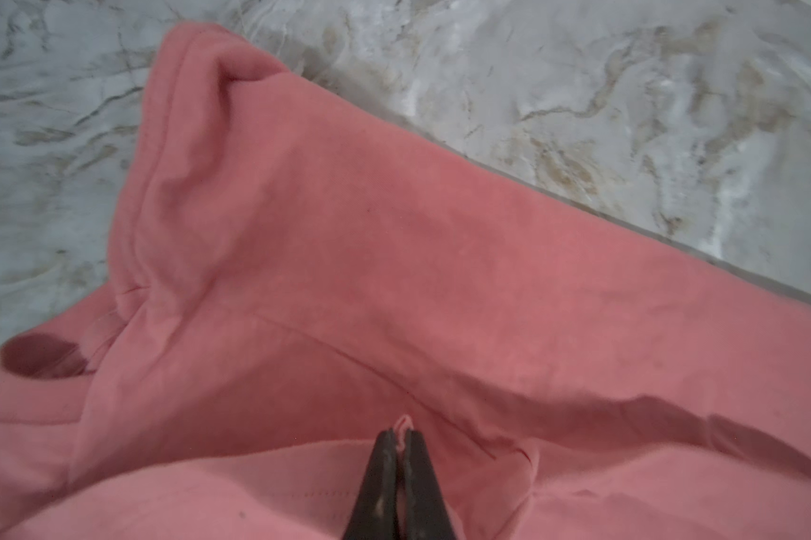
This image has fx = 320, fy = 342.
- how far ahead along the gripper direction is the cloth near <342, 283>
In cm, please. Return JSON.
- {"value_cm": 7.8}
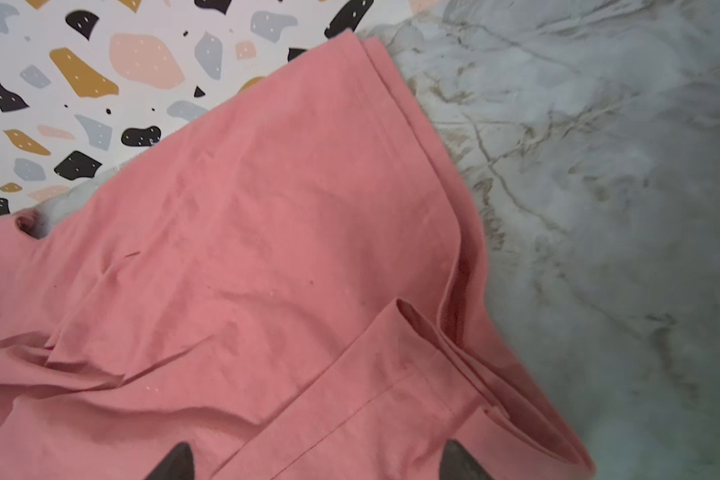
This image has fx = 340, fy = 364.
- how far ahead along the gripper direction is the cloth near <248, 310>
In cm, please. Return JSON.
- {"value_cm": 14.1}
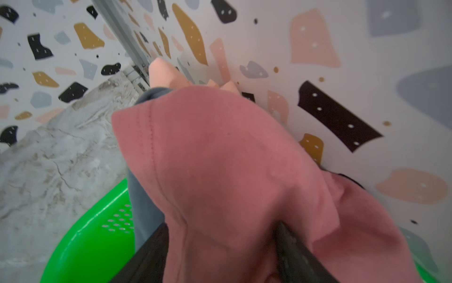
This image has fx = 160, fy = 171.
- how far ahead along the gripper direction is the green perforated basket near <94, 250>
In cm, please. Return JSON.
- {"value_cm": 4.2}
